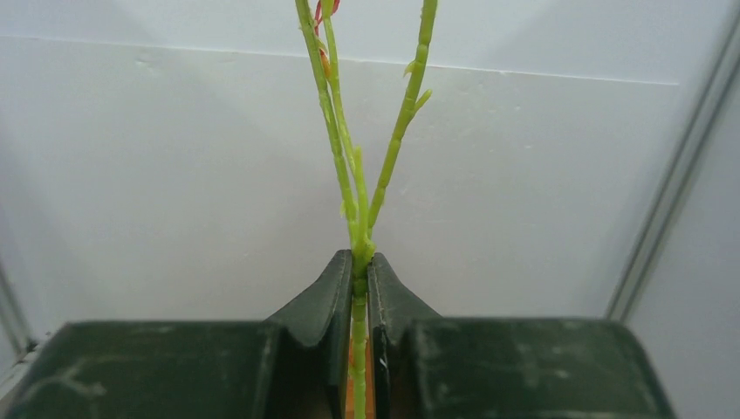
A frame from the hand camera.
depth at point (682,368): 0.573 m
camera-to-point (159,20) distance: 0.540 m
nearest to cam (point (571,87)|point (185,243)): point (571,87)
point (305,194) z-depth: 0.645 m
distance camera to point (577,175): 0.612 m
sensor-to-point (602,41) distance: 0.527 m
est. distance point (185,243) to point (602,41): 0.747 m
